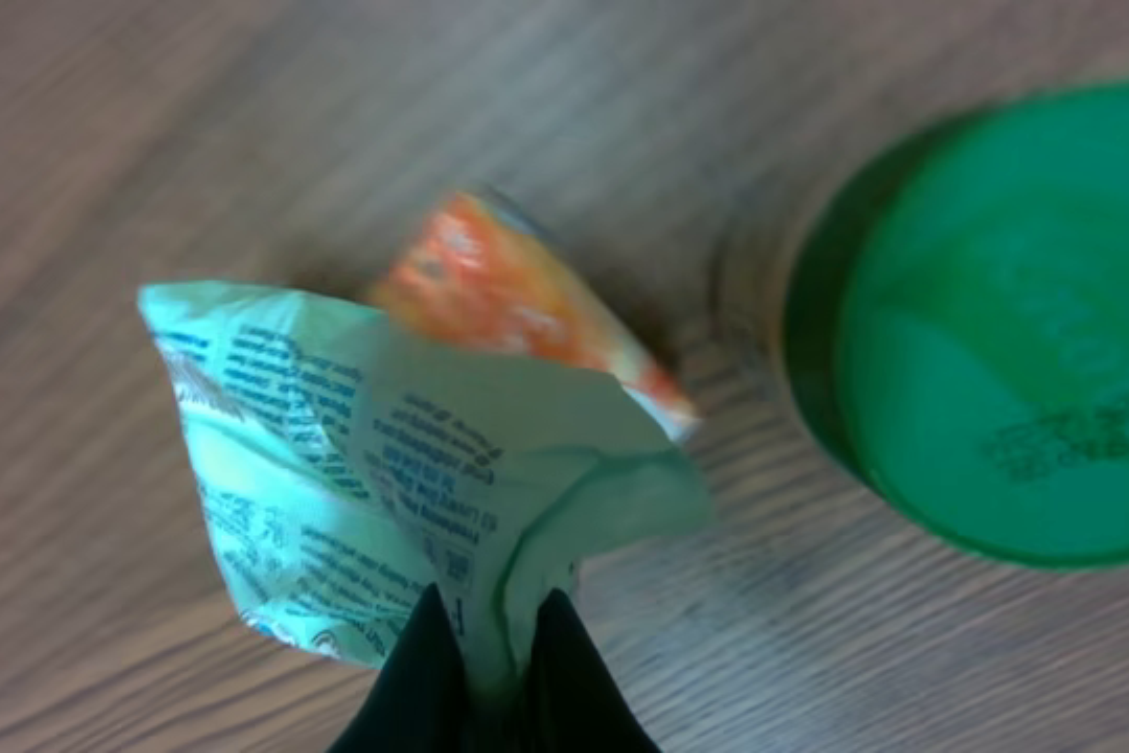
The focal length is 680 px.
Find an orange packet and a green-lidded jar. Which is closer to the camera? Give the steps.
Orange packet: pixel (477, 289), depth ≈ 14.7 cm
Green-lidded jar: pixel (975, 333), depth ≈ 9.0 cm
Compare the depths: 9.0 < 14.7
Closer: green-lidded jar
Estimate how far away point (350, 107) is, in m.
0.172
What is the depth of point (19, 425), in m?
0.199
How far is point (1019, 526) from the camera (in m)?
0.093
